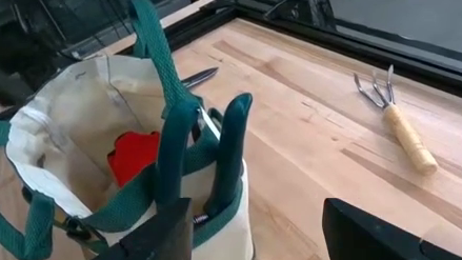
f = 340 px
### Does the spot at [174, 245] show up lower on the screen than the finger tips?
Yes.

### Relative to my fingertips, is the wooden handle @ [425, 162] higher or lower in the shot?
The wooden handle @ [425, 162] is higher in the shot.

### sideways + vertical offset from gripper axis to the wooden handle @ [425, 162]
The gripper should go 6.0 in to the right and 2.1 in down.

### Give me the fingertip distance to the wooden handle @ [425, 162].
That's about 9.3 in.

